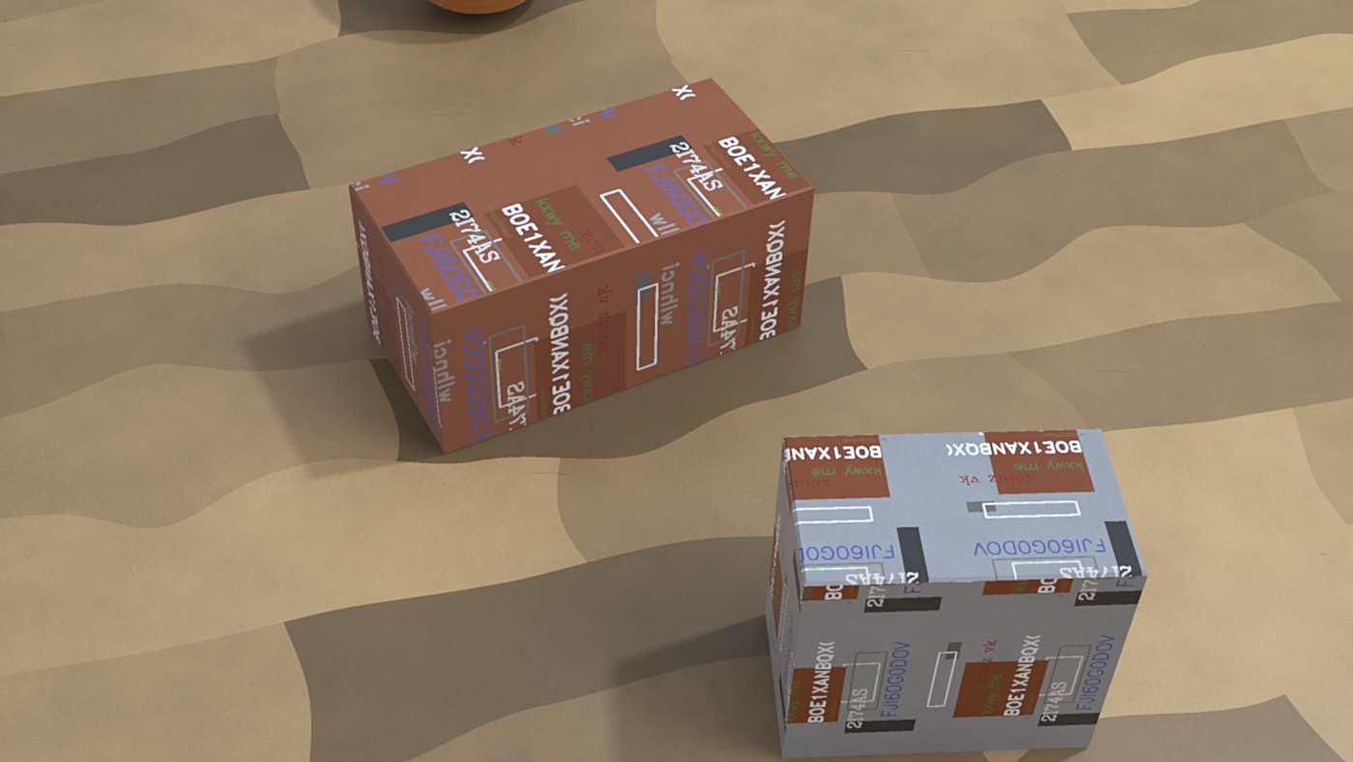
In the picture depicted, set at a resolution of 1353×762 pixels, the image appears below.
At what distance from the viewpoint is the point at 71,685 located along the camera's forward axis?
0.505 metres

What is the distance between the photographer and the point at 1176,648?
20.66 inches

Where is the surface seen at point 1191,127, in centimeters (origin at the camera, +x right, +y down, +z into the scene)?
(21.2, -10.4, 71.3)

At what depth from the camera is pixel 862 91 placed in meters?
0.725

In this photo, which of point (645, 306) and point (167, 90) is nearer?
point (645, 306)

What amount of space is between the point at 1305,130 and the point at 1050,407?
0.208 metres

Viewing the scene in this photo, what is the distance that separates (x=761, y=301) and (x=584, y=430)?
7.7cm

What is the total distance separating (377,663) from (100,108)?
1.012 feet

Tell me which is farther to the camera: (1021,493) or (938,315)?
(938,315)

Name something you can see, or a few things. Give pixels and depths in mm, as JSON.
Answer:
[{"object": "box", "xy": [581, 258], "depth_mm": 547}]

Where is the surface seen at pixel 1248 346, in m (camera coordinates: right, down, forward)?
(0.205, -0.012, 0.620)

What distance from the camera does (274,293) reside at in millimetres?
627

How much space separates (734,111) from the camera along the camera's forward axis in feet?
1.984

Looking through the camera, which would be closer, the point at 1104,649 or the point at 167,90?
the point at 1104,649

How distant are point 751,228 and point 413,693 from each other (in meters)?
0.188

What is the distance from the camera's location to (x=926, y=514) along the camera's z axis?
0.454 meters

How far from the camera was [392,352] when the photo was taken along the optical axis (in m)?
0.594

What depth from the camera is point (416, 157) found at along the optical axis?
27.01 inches
